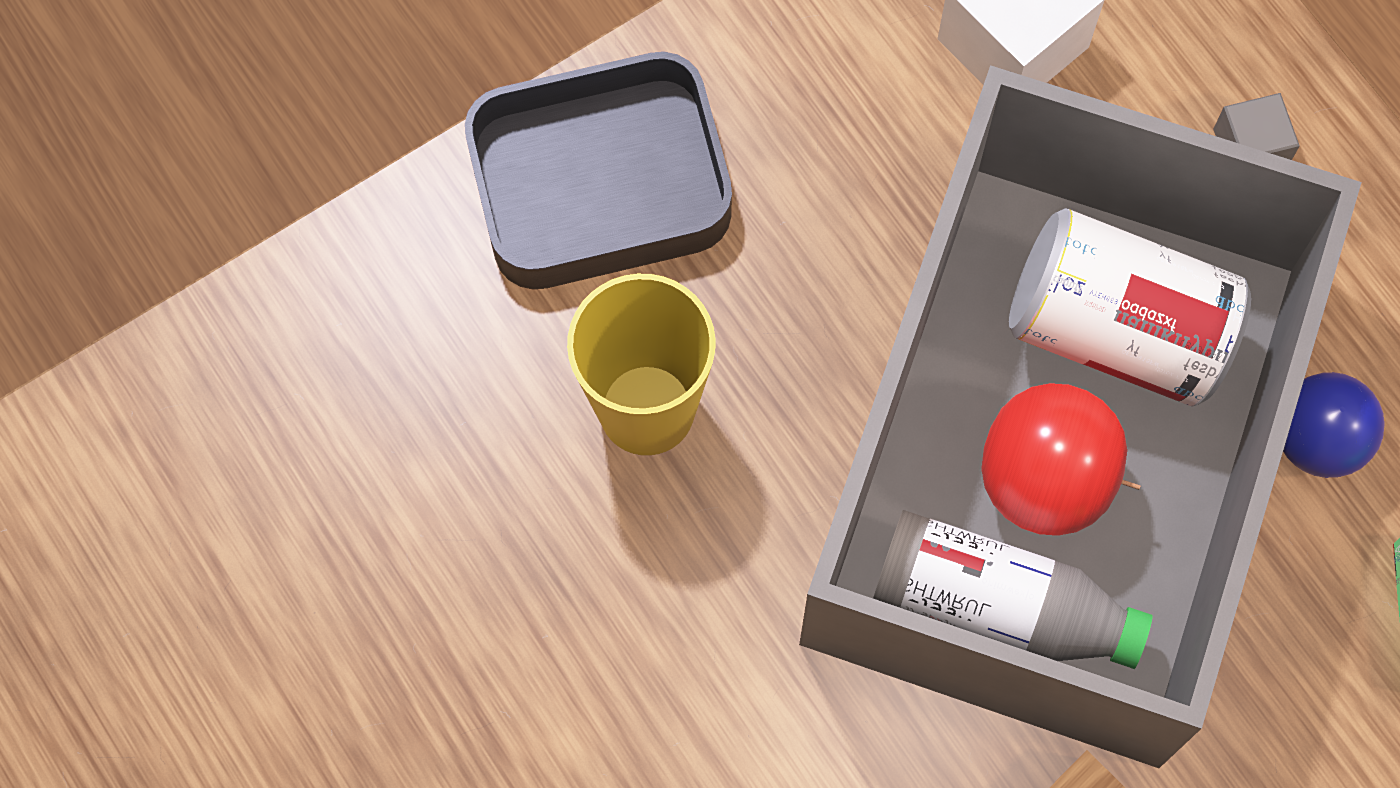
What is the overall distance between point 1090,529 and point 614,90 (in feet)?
1.207

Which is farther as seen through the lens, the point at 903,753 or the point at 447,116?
the point at 447,116

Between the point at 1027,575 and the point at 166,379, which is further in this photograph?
the point at 166,379

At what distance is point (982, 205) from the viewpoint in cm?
140.7

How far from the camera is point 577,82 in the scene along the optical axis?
1407mm

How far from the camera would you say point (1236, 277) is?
1.320m

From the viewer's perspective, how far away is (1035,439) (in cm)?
128.4

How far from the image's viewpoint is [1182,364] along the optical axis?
1.302 metres

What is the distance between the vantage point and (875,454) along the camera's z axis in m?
1.270

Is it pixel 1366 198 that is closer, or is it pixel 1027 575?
pixel 1027 575

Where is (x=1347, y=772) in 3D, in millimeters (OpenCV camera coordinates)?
(341, 199, 1311)

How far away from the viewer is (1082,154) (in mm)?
1346

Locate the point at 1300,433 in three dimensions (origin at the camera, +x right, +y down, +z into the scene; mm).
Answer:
(318, 21, 1321)

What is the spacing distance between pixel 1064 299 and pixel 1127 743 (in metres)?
0.231

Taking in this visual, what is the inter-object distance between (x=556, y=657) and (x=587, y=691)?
0.025 metres

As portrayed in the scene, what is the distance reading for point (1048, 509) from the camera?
4.229ft

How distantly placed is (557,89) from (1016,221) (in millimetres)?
269

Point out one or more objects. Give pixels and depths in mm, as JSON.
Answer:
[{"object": "can", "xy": [1130, 308], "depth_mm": 1294}, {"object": "cup", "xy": [642, 359], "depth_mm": 1368}]
